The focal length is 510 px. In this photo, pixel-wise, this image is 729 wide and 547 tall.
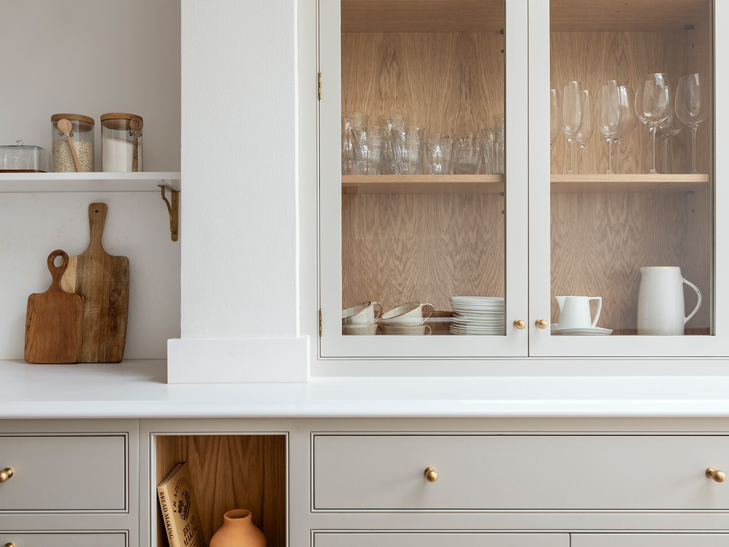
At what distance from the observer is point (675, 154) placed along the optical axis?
1258 mm

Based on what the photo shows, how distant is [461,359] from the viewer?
1250 millimetres

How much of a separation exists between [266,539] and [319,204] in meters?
0.91

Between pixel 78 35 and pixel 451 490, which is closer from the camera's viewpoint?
pixel 451 490

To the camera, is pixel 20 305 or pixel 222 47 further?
pixel 20 305

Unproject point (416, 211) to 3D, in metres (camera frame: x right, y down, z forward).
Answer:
(0.13, -0.15, 1.26)

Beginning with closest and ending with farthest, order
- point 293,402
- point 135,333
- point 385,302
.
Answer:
point 293,402 < point 385,302 < point 135,333

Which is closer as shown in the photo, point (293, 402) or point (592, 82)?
point (293, 402)

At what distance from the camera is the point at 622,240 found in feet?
4.09

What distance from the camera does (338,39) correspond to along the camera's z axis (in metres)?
1.25

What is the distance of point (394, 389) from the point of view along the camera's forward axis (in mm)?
1124

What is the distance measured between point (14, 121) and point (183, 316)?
0.95m

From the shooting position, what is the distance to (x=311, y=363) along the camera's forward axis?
4.09 feet

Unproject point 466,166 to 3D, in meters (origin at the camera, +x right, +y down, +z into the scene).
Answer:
(0.25, -0.26, 1.26)

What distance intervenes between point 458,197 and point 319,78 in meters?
0.45

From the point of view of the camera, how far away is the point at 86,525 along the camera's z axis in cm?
104

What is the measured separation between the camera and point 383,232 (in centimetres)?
126

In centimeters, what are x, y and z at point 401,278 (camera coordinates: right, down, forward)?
(9, 1, 125)

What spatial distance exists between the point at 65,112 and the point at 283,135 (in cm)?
86

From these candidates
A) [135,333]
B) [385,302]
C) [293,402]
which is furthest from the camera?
[135,333]

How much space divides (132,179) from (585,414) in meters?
1.22

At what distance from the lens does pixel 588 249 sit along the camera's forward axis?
124cm

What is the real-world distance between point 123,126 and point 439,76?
885mm
